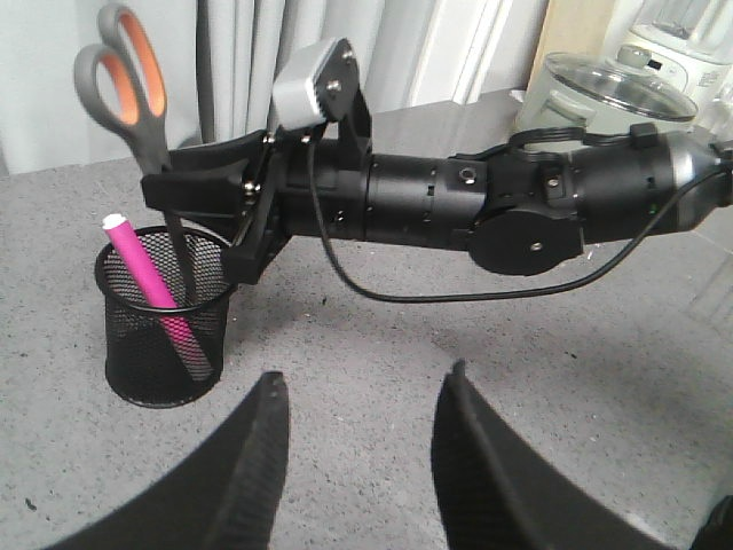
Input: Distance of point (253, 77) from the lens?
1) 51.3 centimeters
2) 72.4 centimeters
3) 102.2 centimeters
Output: 2)
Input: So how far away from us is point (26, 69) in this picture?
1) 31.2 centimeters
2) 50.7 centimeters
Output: 2)
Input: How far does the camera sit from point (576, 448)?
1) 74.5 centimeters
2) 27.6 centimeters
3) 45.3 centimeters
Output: 3)
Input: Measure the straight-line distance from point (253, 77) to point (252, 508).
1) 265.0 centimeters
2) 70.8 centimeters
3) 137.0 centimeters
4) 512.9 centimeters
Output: 2)
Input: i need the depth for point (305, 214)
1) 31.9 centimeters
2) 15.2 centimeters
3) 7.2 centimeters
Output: 1)
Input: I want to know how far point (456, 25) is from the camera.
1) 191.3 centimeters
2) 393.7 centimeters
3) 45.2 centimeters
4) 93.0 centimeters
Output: 4)
